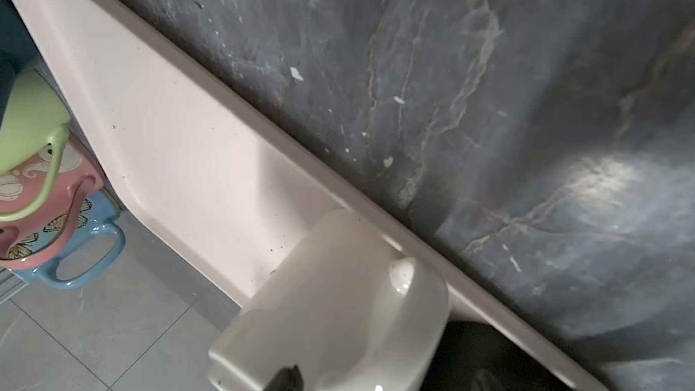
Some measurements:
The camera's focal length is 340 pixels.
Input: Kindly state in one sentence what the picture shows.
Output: The picture shows a close view of a white mug in a pale tray next to a grey marble-patterned surface, with colourful handled items at the left.
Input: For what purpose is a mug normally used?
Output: A mug is normally used for drinking beverages, particularly hot ones.
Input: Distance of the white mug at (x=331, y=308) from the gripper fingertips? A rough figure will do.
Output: 4 centimetres
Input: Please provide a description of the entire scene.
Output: A glossy white mug sits in a shallow, pale pink tray beside a grey, marble-patterned surface. At the left, green, pink and blue objects with looped handles are grouped together above a grey tiled floor. Dark shapes, possibly parts of a gripper, appear along the bottom edge.
